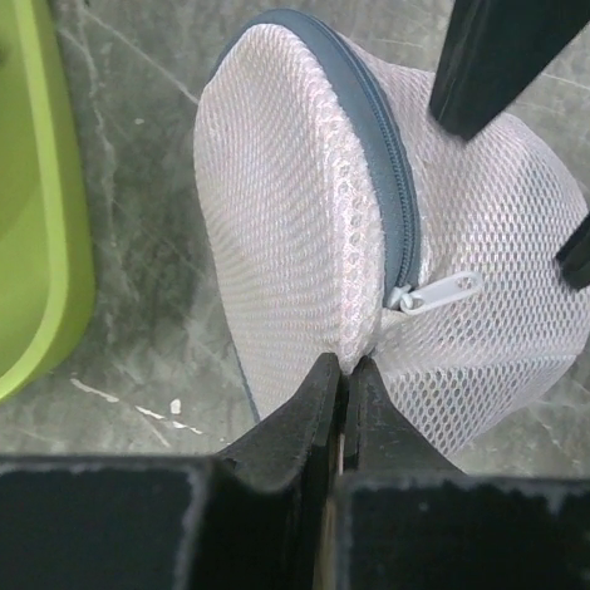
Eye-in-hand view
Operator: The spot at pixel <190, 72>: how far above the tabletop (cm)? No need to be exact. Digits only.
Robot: 0
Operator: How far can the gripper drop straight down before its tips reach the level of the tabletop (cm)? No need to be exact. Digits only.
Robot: 17
